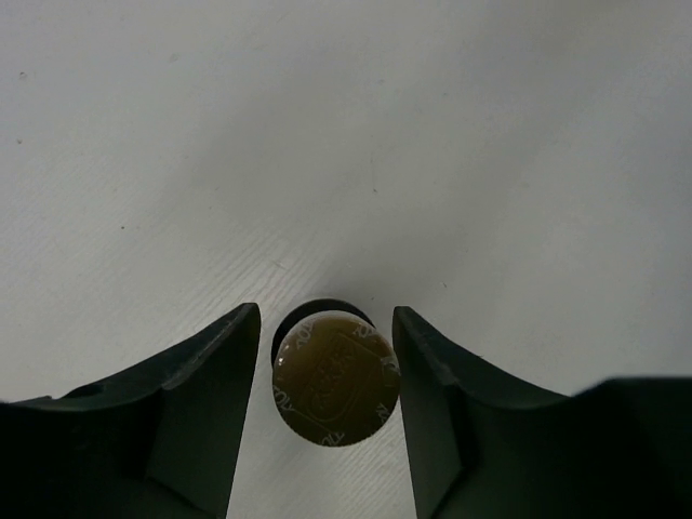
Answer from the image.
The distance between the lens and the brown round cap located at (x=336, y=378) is four inches.
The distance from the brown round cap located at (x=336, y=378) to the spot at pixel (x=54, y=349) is eight inches.
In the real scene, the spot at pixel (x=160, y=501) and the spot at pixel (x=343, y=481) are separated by seven inches, point to point.
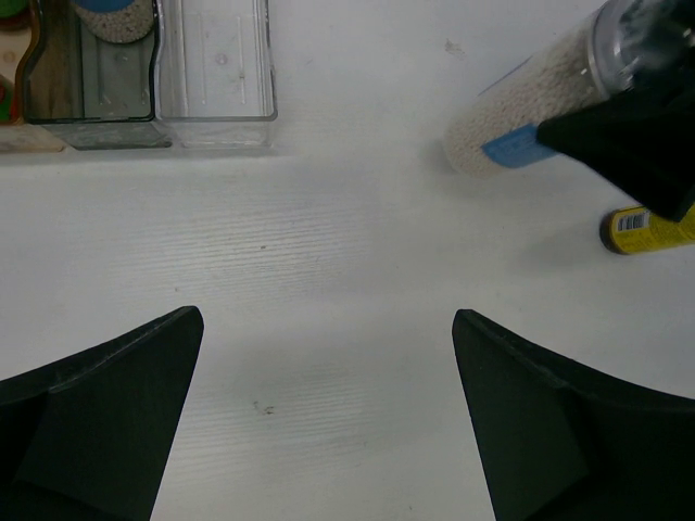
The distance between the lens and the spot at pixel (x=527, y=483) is four inches.
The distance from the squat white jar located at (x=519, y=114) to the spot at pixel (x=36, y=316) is fourteen inches.
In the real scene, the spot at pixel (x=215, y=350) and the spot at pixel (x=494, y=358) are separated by ten inches, point to point.
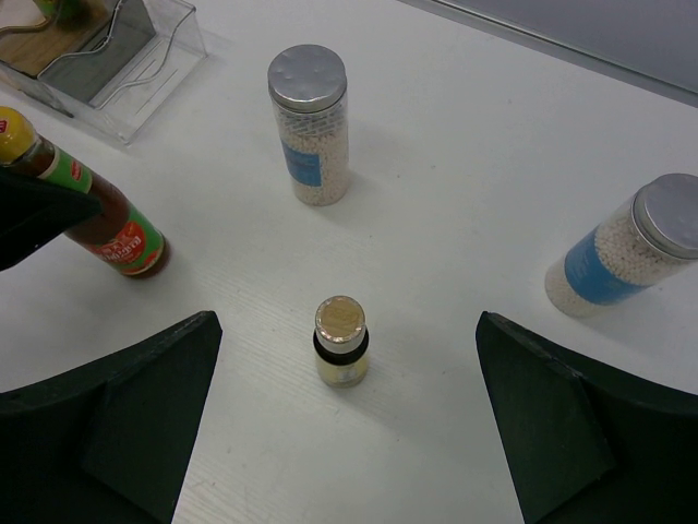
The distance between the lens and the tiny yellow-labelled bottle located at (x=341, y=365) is eleven inches.
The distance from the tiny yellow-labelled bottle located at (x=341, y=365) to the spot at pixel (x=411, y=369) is five inches.
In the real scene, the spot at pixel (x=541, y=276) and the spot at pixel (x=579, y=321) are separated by two inches, point to point.
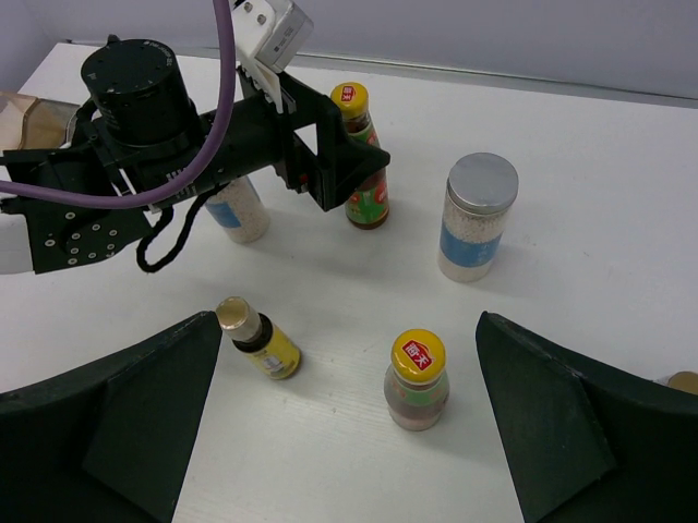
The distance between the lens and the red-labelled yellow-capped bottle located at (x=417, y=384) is ten inches.
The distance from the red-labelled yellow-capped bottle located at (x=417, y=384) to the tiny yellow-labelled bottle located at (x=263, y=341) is six inches.
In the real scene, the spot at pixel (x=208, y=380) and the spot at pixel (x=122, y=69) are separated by eight inches, point to point.
